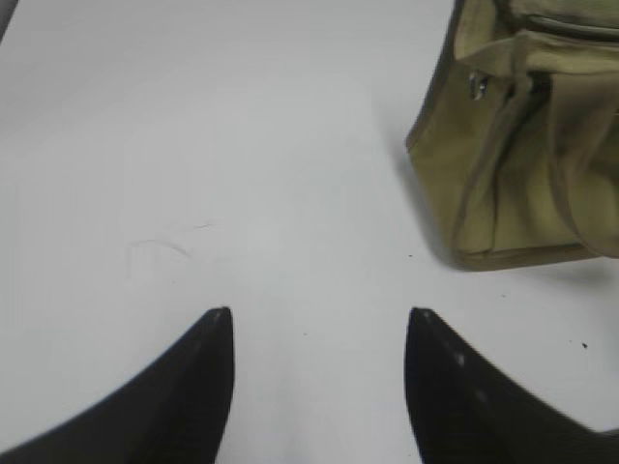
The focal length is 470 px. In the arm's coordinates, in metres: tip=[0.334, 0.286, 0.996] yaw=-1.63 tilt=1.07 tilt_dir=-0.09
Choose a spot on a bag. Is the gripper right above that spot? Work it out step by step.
Bag: at (513, 144)
Spot straight below the gripper: below the picture
Offset right in the picture ~ 0.143 m
Offset up in the picture ~ 0.209 m
Picture right, in the arm's axes = (cos(yaw), sin(yaw)) = (cos(-1.63), sin(-1.63)) = (-0.059, -0.998)
Picture up, in the arm's axes = (-sin(yaw), cos(yaw)) = (0.998, -0.059)
Move = offset right * picture right + offset up * picture up = 0.143 * (-0.059, -0.998) + 0.209 * (0.998, -0.059) = (0.200, -0.155) m
Target = tip + move = (0.334, 0.286) + (0.200, -0.155) = (0.534, 0.131) m
Length of the move = sqrt(0.200**2 + (-0.155)**2) = 0.253 m
Lined up (within 0.02 m)? 0.253 >= 0.02, so no
